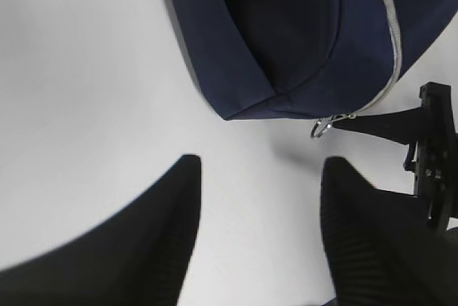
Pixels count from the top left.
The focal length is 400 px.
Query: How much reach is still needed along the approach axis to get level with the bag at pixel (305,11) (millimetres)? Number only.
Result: 105
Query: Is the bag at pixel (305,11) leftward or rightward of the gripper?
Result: right
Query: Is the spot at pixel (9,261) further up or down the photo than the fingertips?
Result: down
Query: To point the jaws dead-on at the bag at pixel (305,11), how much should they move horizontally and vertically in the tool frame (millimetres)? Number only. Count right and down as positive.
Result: (20, -40)
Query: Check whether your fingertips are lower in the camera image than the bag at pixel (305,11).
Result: yes
